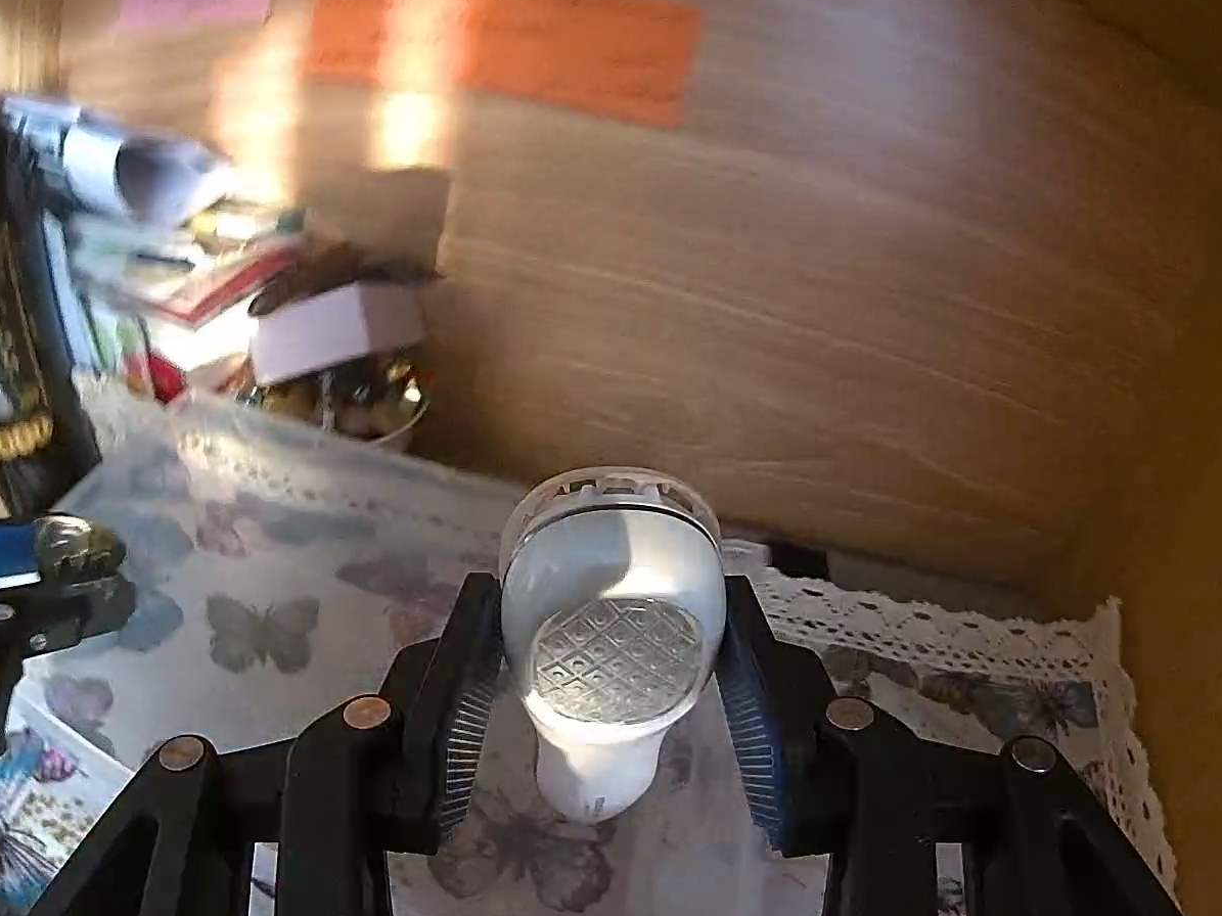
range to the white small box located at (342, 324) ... 274 mm
